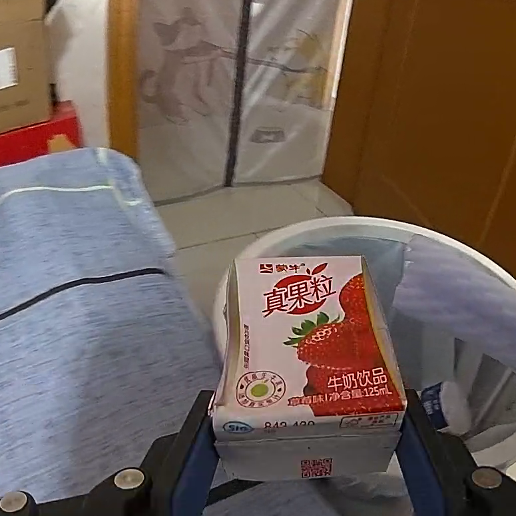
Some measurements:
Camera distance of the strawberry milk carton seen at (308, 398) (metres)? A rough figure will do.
0.10 m

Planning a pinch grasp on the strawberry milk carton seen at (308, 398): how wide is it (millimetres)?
47 mm

